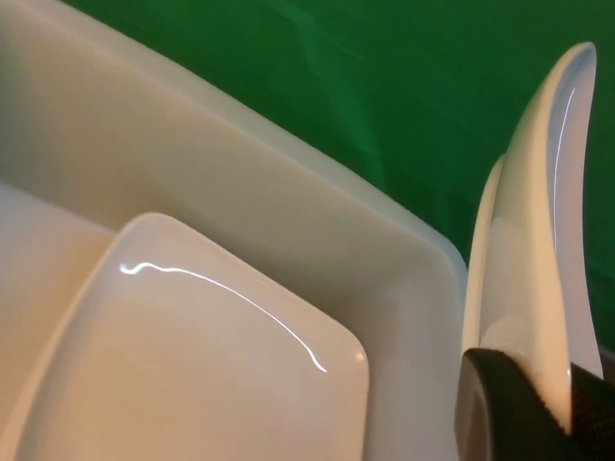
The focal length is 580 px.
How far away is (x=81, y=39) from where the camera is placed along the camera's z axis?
317mm

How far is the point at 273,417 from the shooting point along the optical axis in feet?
1.34

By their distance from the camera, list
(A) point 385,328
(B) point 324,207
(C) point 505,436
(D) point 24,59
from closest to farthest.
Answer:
(C) point 505,436
(D) point 24,59
(B) point 324,207
(A) point 385,328

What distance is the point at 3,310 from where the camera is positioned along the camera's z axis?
0.36m

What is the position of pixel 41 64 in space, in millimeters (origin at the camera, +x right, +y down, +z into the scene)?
(-149, -93, 326)

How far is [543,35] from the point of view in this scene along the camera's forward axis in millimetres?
339

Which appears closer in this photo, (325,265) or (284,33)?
(284,33)

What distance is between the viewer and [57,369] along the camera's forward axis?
31.3 centimetres

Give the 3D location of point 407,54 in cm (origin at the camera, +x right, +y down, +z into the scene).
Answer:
(6.1, -10.7, 35.5)

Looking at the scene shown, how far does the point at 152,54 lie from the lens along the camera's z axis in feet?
1.15

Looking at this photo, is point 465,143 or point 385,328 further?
point 385,328

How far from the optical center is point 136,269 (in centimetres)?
37.2

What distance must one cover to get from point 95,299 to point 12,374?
2.69 inches

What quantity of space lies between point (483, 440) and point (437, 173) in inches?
14.22

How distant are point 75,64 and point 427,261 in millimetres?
286

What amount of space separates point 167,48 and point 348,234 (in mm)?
181

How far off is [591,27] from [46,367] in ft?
1.17

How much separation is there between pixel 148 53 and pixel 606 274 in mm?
460

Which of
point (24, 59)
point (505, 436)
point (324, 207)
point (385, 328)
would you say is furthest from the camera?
point (385, 328)

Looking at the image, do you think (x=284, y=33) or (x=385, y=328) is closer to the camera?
(x=284, y=33)

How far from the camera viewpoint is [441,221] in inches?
19.42

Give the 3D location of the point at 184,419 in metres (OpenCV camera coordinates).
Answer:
(-0.078, 0.120, 0.364)

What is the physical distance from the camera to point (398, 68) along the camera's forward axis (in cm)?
36.5
